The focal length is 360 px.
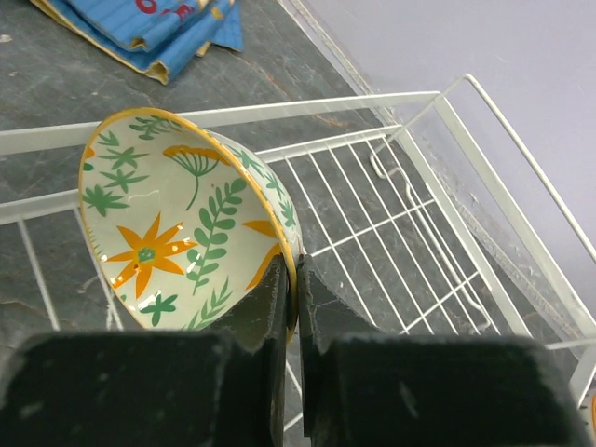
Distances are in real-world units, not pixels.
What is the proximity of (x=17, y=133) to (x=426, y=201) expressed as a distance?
1.344ft

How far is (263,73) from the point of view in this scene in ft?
1.322

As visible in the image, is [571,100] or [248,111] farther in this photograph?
[571,100]

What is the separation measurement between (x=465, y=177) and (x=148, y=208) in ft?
1.265

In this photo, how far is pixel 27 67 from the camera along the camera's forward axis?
27.2 cm

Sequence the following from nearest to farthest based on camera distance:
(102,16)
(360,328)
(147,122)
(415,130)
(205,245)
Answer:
1. (360,328)
2. (147,122)
3. (205,245)
4. (102,16)
5. (415,130)

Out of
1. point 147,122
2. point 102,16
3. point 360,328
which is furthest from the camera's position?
point 102,16

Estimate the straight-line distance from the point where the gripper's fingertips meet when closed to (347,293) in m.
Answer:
0.191

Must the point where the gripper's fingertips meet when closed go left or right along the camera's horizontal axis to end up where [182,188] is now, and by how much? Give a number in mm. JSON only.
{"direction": "left", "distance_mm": 57}

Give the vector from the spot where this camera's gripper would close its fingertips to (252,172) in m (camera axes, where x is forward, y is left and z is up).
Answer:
(-0.023, 0.014, 0.035)

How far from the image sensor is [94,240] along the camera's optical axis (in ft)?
0.596

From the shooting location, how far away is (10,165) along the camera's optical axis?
23.7cm

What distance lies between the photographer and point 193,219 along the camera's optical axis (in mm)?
196

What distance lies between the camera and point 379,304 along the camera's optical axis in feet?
1.120

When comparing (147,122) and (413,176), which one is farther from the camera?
(413,176)

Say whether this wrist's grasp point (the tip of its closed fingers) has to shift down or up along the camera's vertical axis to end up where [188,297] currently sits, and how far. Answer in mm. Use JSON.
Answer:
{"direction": "down", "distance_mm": 23}

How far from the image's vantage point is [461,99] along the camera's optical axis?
410 millimetres

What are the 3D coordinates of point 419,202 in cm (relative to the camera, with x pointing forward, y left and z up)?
(44.2, -14.8, 2.7)

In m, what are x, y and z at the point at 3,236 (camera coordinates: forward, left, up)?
(0.219, 0.179, -0.007)

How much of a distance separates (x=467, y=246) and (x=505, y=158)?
0.124 meters

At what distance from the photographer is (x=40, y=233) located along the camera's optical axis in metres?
0.229

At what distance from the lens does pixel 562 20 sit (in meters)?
0.330

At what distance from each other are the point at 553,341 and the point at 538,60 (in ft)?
1.107

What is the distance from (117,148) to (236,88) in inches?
9.41

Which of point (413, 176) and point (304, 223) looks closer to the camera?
point (304, 223)

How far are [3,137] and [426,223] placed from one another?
0.392m

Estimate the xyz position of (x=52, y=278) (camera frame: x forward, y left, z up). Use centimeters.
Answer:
(22.2, 15.1, -3.3)
